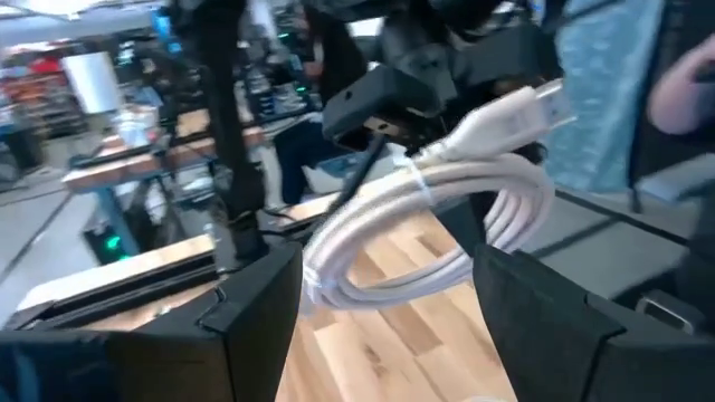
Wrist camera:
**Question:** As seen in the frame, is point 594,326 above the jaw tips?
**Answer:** No.

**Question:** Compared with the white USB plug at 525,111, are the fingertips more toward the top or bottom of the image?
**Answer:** Bottom.

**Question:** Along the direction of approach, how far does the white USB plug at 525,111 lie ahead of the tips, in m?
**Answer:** 0.056 m.

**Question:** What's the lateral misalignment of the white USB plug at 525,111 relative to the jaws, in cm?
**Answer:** Right 5.8 cm.

